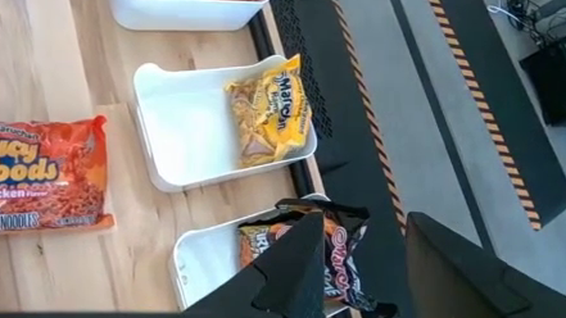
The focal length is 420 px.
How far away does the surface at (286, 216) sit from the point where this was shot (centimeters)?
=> Somewhere near 47.7 centimeters.
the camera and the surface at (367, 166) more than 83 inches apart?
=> nope
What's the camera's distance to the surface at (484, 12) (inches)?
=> 92.1 inches or so.
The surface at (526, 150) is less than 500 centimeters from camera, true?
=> yep
